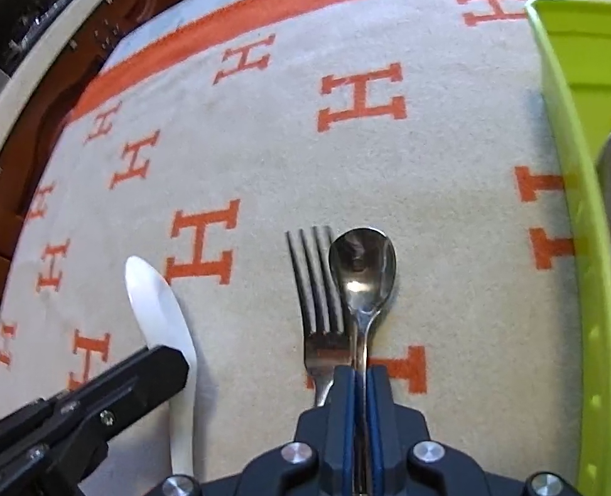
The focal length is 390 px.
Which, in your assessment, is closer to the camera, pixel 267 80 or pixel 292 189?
pixel 292 189

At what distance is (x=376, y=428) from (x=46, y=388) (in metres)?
0.252

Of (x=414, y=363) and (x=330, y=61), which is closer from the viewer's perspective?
(x=414, y=363)

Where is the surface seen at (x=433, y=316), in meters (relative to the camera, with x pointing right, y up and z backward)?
(0.045, -0.024, -0.128)

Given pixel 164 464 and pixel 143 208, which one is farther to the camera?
pixel 143 208

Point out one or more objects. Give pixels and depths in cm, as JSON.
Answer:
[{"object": "green tray", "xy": [596, 51], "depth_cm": 11.5}, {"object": "fork", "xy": [318, 309], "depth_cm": 14.5}, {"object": "small metal spoon", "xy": [362, 271], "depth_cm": 14.2}, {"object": "H-patterned cloth", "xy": [257, 145], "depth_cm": 20.4}]

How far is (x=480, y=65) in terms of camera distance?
16.4 centimetres

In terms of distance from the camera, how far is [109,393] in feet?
0.385

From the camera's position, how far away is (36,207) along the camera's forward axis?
34.1 centimetres

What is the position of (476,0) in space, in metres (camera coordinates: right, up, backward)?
(0.100, 0.159, -0.187)

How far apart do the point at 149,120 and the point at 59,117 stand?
1.055 feet

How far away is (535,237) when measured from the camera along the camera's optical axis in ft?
0.399

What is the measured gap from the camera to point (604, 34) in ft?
0.350

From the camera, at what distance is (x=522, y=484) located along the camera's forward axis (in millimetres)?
61

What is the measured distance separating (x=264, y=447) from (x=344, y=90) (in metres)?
0.176

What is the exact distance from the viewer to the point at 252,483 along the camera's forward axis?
0.067m

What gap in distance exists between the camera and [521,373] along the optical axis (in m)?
0.106

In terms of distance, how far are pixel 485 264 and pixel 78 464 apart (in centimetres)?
14.6
